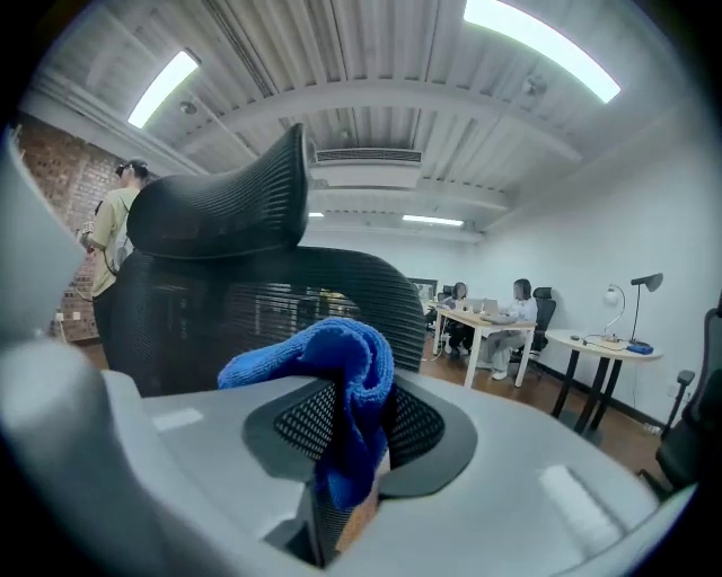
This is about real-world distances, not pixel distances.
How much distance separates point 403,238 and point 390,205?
958mm

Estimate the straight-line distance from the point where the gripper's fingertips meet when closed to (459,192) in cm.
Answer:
339.5

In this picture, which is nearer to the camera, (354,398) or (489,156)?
(354,398)

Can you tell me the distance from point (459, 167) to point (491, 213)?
58.24 inches

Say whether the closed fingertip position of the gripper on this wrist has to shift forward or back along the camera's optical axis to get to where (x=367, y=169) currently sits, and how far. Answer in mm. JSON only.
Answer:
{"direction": "forward", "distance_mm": 1996}

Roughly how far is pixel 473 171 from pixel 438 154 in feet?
2.244

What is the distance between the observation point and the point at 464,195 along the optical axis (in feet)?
8.247

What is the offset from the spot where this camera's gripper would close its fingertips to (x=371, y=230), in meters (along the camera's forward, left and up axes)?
(3.929, -0.218, 1.397)

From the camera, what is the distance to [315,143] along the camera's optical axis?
6.498 ft

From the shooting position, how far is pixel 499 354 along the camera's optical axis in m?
1.673

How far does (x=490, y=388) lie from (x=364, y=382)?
2.182 meters

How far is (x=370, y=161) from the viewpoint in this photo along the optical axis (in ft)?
6.483

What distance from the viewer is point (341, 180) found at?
2.432 metres

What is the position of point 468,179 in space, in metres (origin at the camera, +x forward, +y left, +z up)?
(2.360, -1.798, 1.806)

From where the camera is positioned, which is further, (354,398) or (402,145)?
(402,145)

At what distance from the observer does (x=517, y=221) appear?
2.248m

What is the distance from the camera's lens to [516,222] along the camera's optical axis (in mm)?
2277

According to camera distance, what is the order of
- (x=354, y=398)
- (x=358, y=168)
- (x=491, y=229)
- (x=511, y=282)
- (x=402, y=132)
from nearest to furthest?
(x=354, y=398) < (x=402, y=132) < (x=358, y=168) < (x=511, y=282) < (x=491, y=229)

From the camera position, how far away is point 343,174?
2242mm

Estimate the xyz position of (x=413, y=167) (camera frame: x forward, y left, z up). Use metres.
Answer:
(1.963, -0.672, 1.580)

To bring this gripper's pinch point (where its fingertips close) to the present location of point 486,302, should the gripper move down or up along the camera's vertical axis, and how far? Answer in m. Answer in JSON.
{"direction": "down", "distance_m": 0.159}

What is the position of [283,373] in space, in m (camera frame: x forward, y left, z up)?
(0.081, 0.043, -0.047)

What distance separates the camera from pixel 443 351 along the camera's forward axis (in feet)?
8.492

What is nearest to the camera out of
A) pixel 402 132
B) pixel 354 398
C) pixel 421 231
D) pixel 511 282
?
pixel 354 398

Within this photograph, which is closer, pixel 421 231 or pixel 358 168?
pixel 358 168

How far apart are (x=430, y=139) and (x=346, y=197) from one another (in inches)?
86.95

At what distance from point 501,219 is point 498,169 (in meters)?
1.072
